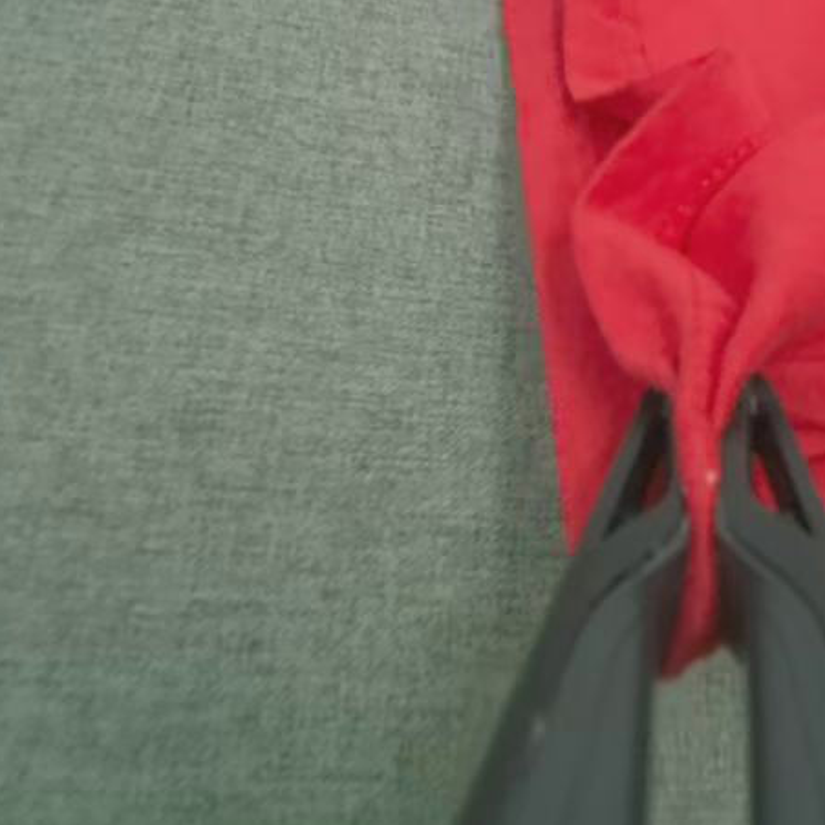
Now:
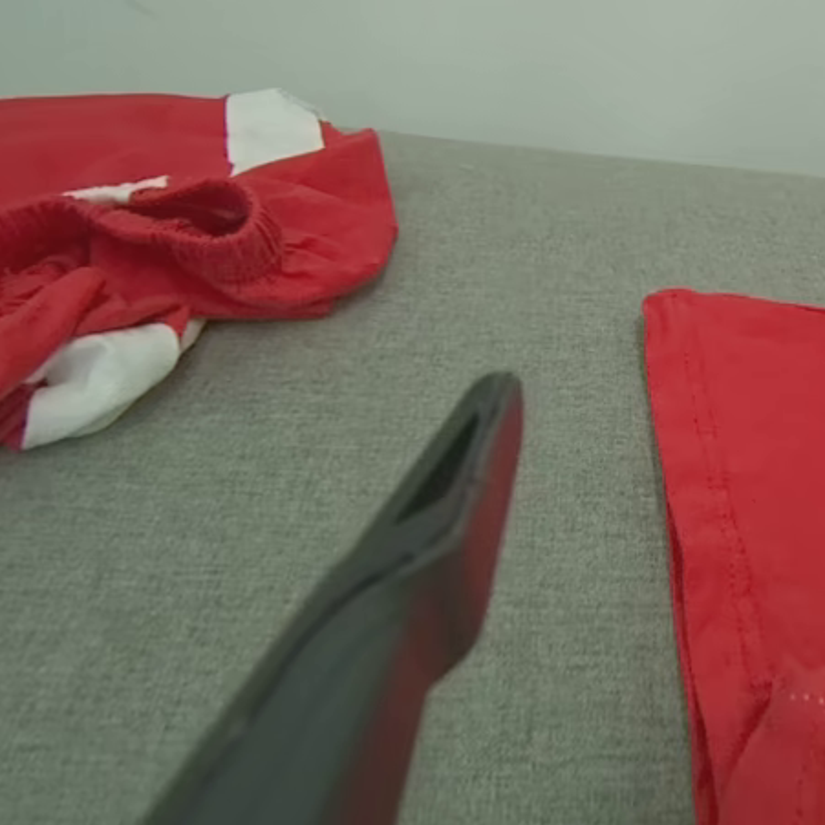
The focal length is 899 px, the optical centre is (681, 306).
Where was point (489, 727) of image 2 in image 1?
[418, 162]
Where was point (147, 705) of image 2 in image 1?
out of view
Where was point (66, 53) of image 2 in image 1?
out of view
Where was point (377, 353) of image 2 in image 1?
out of view
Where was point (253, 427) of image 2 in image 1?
out of view
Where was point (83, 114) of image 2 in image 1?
out of view
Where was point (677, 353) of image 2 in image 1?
out of view
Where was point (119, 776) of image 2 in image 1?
out of view
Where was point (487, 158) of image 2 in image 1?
out of view
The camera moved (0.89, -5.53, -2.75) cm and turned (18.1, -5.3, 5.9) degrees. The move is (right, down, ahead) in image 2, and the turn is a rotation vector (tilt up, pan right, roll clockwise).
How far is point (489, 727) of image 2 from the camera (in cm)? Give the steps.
In image 1: (418, 162)
Lens distortion: small
Corrected for the turn = (418, 162) rotated by (-18.1, 5.3, -5.9) degrees = (507, 471)
Shift in y = 471 - 727 = -256 px
Pixels from centre = 471 - 306 = 165 px
Depth = (focal length * move down - pixels from centre * move ahead) / shift = (899 * (-5.53) - 165 * (-2.75)) / (-256) = (-4971.47 - (-453.75)) / (-256) = -4517.72 / (-256) = 17.6 cm
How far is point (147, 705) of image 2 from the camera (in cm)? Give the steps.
In image 1: out of view, so can't triangulate
Depth by eye: about 16.9 cm
